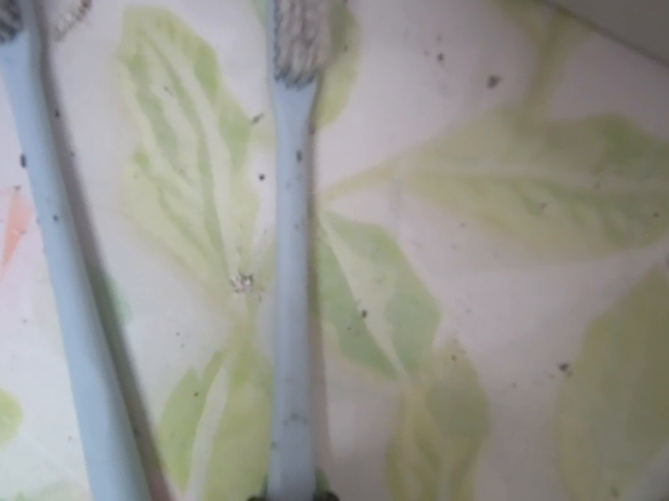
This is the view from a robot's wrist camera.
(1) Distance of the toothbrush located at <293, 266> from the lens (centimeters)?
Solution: It's roughly 9.0 cm from the lens.
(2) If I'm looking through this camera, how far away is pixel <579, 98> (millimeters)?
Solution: It's roughly 93 mm from the lens.
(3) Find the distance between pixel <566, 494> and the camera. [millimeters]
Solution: About 98 mm from the camera.
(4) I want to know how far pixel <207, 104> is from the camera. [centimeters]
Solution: Roughly 8.9 cm.
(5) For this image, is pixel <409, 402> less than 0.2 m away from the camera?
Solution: yes
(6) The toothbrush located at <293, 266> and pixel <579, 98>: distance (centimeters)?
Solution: Somewhere around 6.5 cm.
